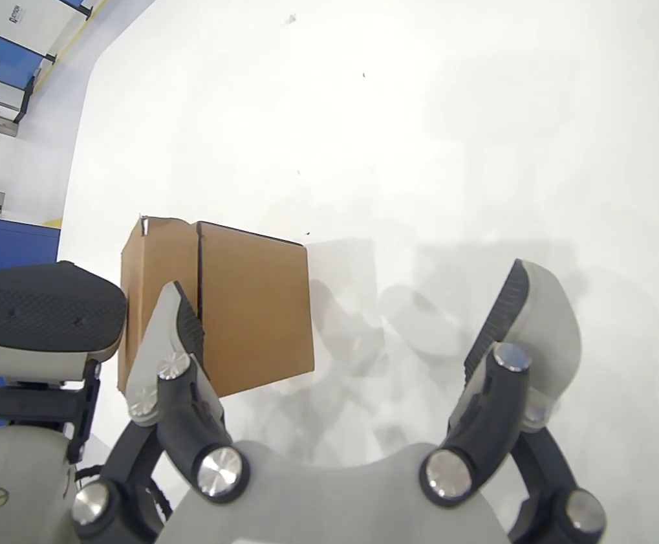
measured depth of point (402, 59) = 0.186 m
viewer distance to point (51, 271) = 0.133 m
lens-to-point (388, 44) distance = 0.193 m
